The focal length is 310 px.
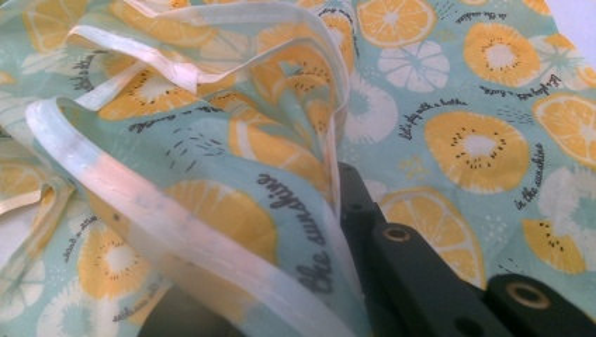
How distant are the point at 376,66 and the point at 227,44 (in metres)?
0.092

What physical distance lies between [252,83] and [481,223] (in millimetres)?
139

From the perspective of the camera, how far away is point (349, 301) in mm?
65

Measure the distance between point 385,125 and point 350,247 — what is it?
11.2cm

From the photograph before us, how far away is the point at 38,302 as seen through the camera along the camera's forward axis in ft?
0.534

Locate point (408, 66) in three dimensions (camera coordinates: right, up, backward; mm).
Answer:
(66, 60, -181)

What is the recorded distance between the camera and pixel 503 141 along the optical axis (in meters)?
0.159

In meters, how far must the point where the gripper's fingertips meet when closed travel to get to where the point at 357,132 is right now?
0.071

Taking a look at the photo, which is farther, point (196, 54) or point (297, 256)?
point (196, 54)

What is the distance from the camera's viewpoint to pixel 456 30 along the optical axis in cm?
18.6

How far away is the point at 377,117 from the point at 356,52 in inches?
1.75

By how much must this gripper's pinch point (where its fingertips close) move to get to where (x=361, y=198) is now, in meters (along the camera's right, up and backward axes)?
(0.010, -0.002, 0.025)

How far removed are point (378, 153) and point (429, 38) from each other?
82 millimetres

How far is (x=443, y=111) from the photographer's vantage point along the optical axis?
0.172 meters

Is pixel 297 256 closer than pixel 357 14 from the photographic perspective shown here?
Yes

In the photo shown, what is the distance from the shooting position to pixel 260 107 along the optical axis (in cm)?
17.0

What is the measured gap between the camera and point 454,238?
0.455 feet

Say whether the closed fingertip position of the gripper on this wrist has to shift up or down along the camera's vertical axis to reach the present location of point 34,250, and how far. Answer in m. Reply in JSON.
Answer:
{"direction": "down", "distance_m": 0.040}

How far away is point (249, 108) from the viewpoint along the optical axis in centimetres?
16.9

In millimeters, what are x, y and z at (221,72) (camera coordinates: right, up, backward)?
(-46, 58, -183)

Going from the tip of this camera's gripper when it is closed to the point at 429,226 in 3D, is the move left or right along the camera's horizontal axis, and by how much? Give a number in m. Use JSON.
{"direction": "right", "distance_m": 0.054}

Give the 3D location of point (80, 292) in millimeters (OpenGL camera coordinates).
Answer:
(-115, -66, -160)

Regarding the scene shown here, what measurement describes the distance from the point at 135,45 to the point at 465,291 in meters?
0.202

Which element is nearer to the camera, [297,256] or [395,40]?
[297,256]

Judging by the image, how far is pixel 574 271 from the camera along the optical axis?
0.394 ft
